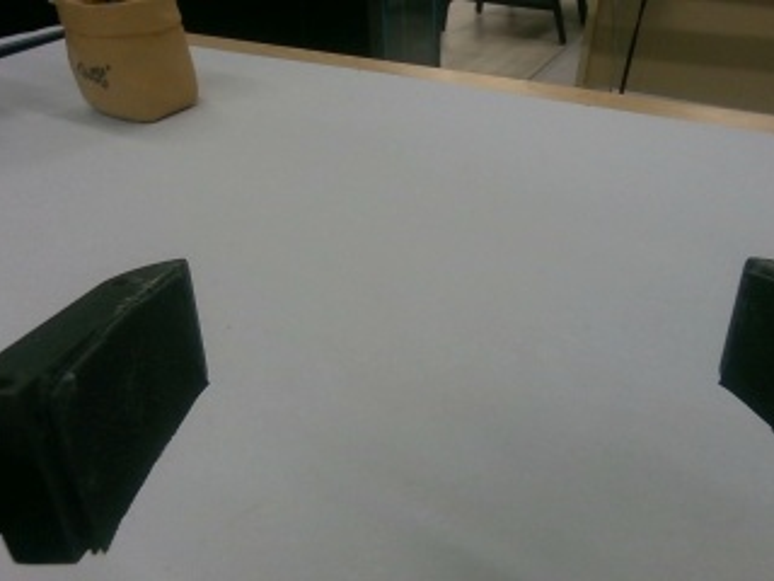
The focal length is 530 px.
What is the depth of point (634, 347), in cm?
20.0
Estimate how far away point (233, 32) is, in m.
1.375
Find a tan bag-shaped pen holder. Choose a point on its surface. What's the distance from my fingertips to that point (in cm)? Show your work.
Where the fingertips would meet: at (466, 321), depth ≈ 11.2 cm
Tan bag-shaped pen holder: at (131, 66), depth ≈ 35.0 cm
Ahead = object depth − fingertip depth = 35.0 − 11.2 = 23.8 cm
Right of the fingertips ≈ -20.6 cm
Down from the fingertips ≈ -15.7 cm
Total distance = √(ahead² + right² + down²) = √(23.8² + (-20.6)² + (-15.7)²) = 35.2 cm
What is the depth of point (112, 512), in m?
0.065
